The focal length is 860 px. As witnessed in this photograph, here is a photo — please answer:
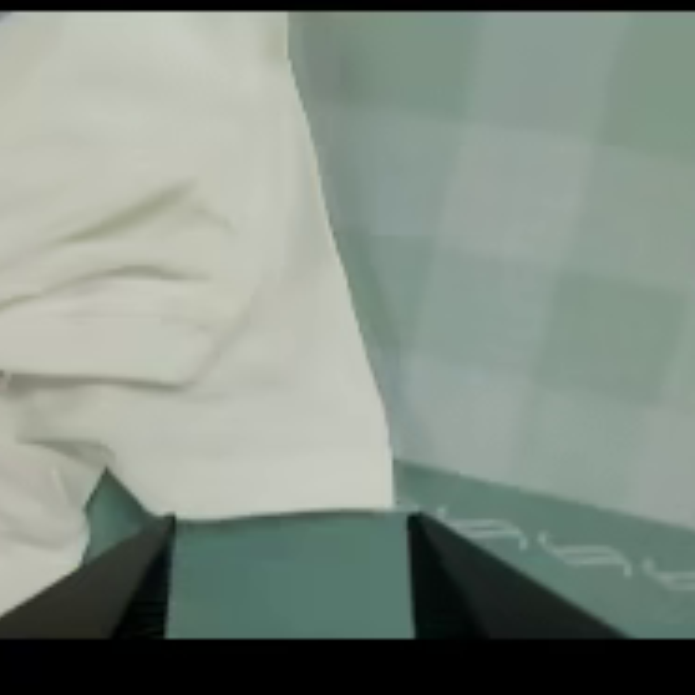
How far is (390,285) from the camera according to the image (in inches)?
11.53

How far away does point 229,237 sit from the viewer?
298mm

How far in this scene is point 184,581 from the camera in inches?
13.53

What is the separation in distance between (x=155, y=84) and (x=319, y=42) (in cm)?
5.8

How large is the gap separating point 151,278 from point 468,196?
0.117 m

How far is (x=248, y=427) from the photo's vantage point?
0.321m

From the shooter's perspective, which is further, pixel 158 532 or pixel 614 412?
pixel 614 412

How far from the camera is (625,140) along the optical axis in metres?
0.265

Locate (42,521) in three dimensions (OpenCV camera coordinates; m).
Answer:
(-0.126, 0.072, 0.345)

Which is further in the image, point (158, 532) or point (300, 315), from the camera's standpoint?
point (300, 315)

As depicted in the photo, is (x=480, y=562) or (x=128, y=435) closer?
(x=480, y=562)

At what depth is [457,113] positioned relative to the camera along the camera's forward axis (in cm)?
27.2

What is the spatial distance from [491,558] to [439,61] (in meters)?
0.162

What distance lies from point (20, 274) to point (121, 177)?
0.186ft

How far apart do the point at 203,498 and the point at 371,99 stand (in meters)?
0.162

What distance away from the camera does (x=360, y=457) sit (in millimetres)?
315

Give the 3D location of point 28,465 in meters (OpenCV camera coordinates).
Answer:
(-0.130, 0.048, 0.340)

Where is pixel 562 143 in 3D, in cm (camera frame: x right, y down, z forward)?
(6.5, -6.2, 26.9)

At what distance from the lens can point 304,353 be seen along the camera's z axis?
1.006ft

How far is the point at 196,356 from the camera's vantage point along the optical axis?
31.5cm

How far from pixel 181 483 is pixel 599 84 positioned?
20.3cm
